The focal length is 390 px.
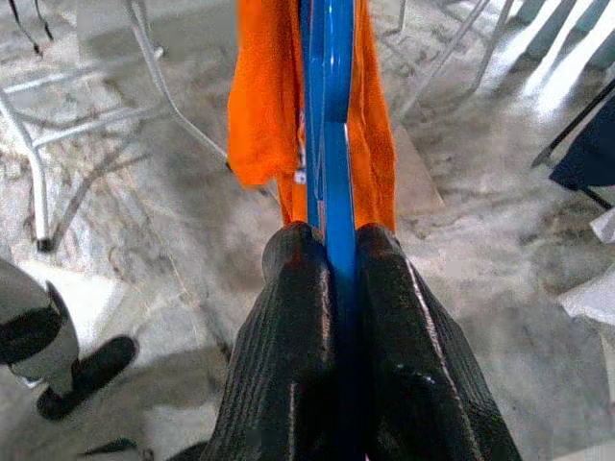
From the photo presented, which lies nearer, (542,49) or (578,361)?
(578,361)

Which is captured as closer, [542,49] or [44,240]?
[44,240]

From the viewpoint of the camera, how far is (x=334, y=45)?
0.296 ft

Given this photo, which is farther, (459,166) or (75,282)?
(459,166)

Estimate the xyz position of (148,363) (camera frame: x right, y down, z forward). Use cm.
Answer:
(-31.7, 26.8, 76.2)

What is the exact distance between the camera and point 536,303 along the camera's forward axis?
896mm

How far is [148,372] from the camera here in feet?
2.473

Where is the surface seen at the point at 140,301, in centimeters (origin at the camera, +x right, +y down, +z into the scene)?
(-35.9, 15.7, 82.4)

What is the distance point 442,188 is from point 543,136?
0.410 m

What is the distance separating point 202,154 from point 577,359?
1008 millimetres

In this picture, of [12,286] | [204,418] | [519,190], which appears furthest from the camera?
[519,190]

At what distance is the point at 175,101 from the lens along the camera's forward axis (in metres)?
1.131

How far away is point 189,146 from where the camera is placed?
1.047 metres

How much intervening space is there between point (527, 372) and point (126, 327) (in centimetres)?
84.1

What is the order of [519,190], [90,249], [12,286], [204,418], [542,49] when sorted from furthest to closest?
[542,49] > [519,190] > [90,249] > [204,418] > [12,286]

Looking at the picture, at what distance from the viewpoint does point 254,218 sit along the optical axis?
3.115ft

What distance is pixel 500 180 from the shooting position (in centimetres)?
107.4

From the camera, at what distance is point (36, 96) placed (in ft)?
3.618

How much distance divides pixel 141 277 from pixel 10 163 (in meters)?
0.492

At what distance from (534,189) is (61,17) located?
5.214 feet

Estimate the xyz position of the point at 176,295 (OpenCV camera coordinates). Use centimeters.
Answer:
(-28.8, 14.6, 83.8)

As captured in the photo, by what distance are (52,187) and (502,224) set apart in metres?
1.134

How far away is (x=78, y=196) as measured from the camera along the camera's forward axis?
37.09 inches
